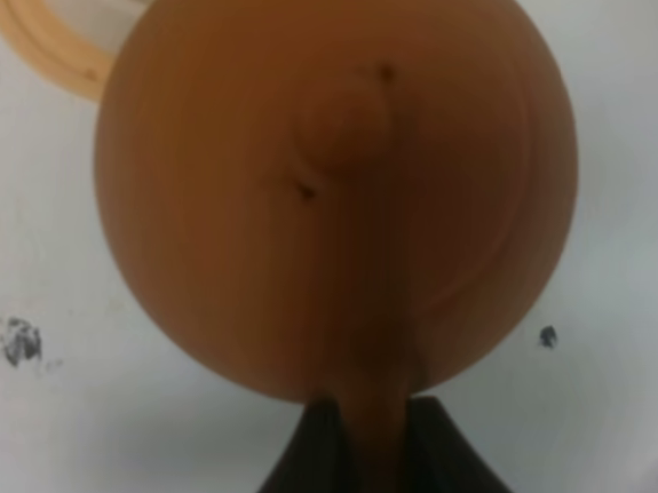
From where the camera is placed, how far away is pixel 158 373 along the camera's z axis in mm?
192

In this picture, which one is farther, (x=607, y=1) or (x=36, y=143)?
(x=607, y=1)

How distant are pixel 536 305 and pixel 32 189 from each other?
162mm

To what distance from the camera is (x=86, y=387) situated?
0.601ft

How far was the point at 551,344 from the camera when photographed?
0.792 feet

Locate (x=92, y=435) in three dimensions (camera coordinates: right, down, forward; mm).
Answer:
(-62, 49, 184)

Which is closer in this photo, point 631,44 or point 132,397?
point 132,397

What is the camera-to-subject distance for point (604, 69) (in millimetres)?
270

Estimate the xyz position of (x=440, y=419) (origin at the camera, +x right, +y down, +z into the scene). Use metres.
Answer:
(0.017, 0.026, 0.106)

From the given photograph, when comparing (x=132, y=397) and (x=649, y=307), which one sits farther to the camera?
(x=649, y=307)

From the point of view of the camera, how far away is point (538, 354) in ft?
0.786

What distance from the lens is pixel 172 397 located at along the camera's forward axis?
0.635 ft

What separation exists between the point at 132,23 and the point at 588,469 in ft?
0.695

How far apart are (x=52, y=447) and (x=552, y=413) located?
16.1 cm

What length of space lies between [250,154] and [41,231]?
5.7cm

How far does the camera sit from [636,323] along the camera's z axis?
0.258m

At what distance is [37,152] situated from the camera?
0.596ft

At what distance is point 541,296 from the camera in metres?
0.241

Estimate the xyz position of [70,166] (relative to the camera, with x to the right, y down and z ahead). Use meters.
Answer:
(-0.067, -0.021, 0.185)

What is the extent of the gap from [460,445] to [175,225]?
0.102 m

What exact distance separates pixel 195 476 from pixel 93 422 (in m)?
0.033
